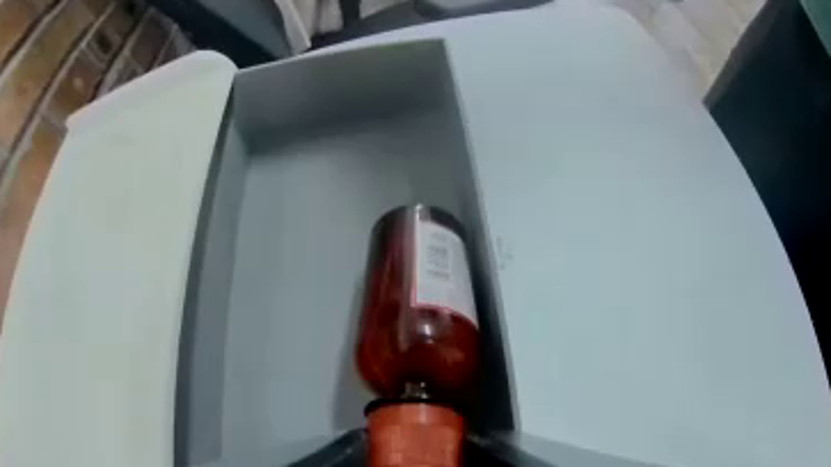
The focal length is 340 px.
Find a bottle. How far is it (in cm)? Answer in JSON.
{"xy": [420, 312], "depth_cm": 11.8}
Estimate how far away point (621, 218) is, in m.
0.176
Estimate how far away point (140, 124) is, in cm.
16.1
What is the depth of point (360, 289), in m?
0.178
